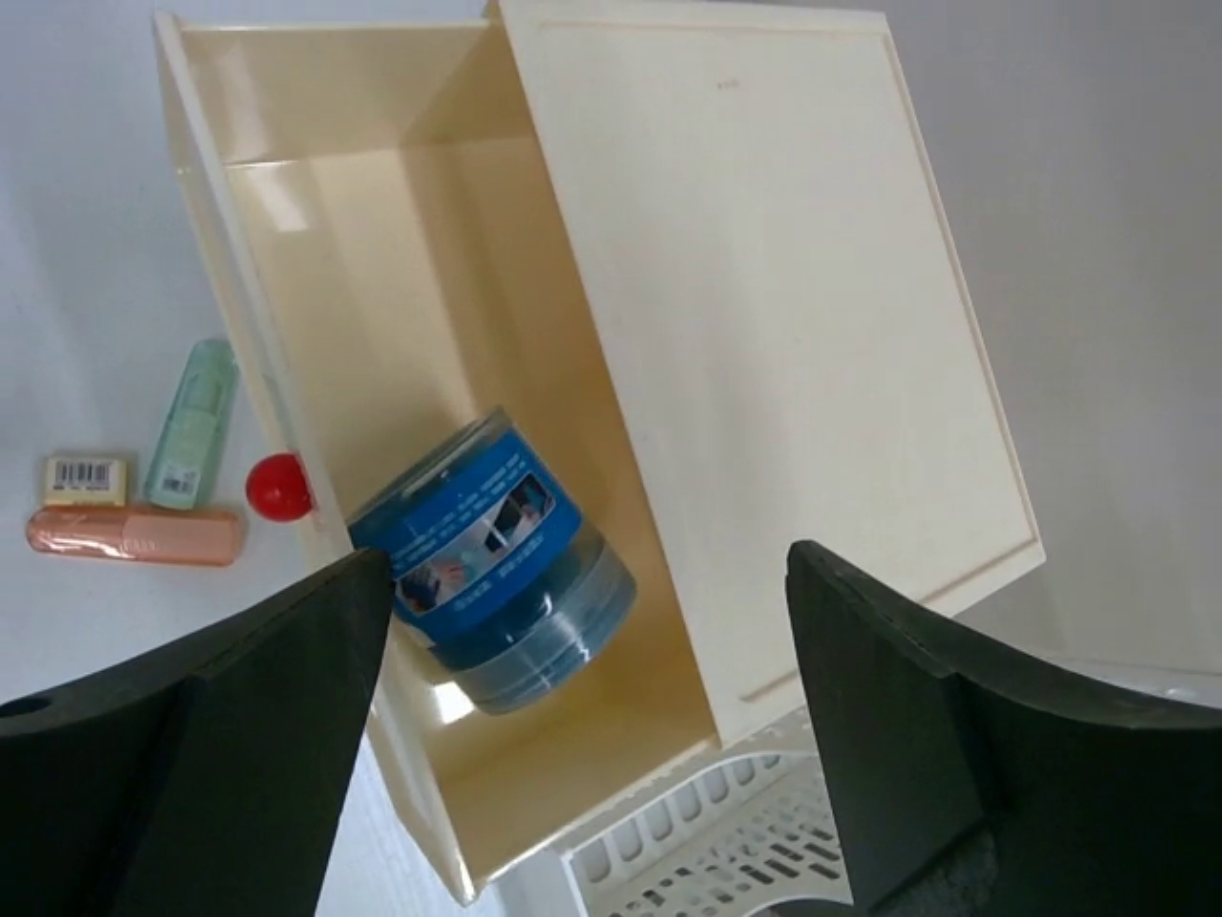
Poking the yellow eraser so it drifts toward the blue cylindrical jar: left or right side, as the camera sees it?
Left.
Would it be wrong to deny that the blue cylindrical jar is to the right of the yellow eraser, from the camera's perspective?
Yes.
If a radar at the camera scanned the scene, which of the yellow eraser or the blue cylindrical jar would give the shorter echo delay?
The blue cylindrical jar.
With +z pointing forward from the camera, does the yellow eraser have the lesser z coordinate compared with the blue cylindrical jar?
No.
